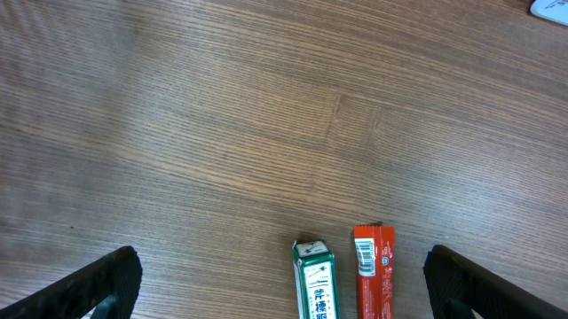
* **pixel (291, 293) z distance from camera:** 25 cm.
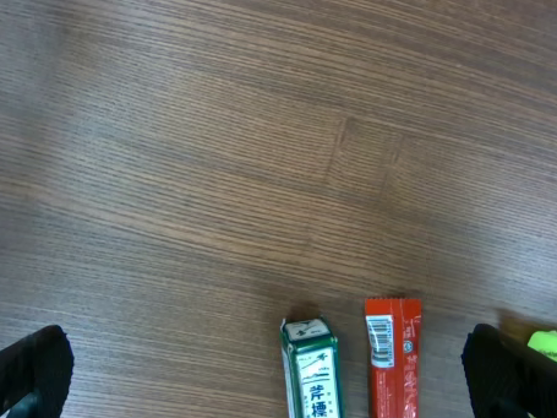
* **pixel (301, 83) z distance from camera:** 23 cm.
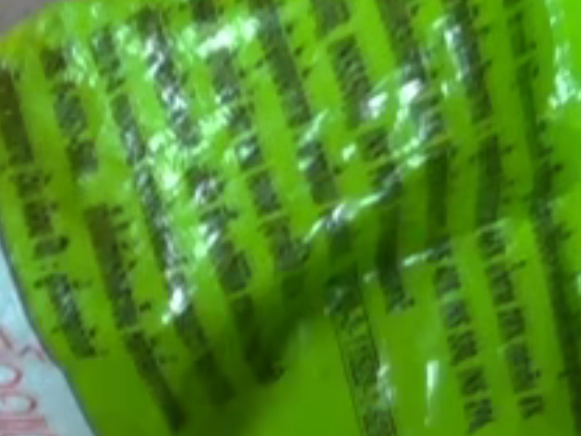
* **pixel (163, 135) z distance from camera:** 9 cm.
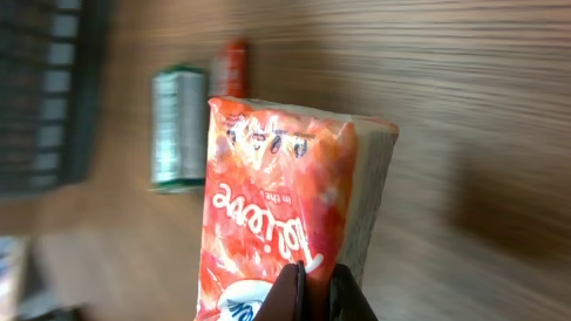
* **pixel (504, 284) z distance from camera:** 13 cm.
